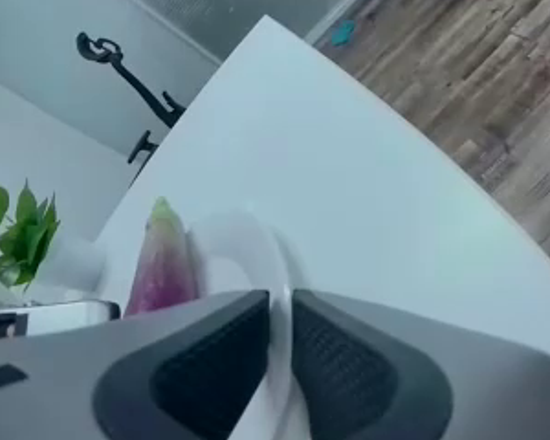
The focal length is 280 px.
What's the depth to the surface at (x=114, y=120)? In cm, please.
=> 190.7
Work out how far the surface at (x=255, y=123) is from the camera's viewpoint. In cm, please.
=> 22.4
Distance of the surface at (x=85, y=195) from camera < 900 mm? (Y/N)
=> N
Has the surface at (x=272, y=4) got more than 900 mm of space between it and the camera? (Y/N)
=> Y
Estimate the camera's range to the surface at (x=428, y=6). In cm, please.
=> 104.0
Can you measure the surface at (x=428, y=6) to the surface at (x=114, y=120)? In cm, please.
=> 226.9
